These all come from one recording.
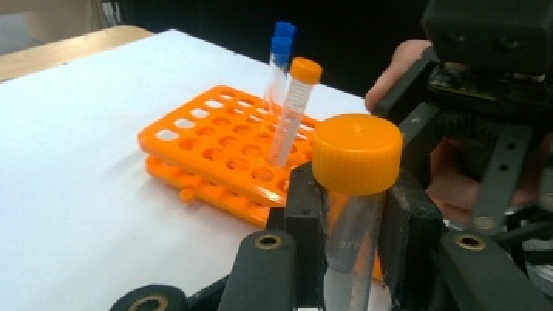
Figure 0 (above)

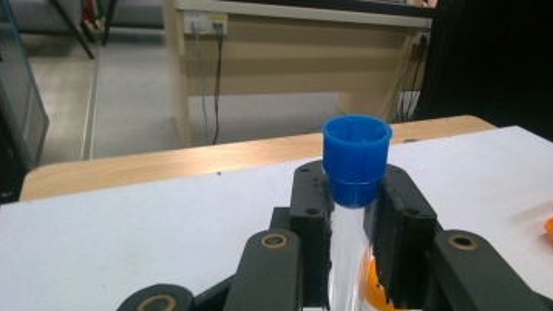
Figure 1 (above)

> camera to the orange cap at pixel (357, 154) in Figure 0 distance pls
8.3 cm
